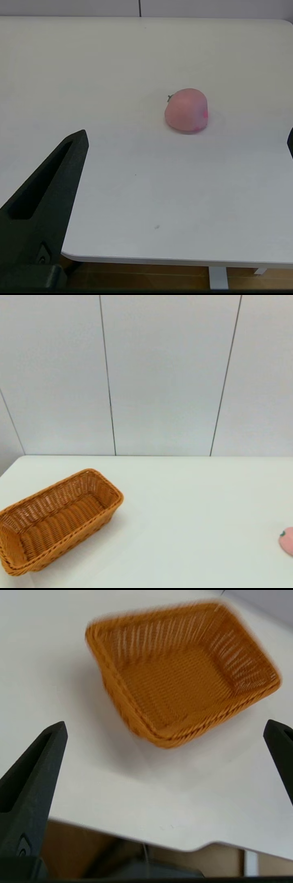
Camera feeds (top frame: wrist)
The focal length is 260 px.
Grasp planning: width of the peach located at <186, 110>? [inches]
Roughly 2.3 in.
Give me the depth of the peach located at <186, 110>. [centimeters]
Around 34.4 cm.
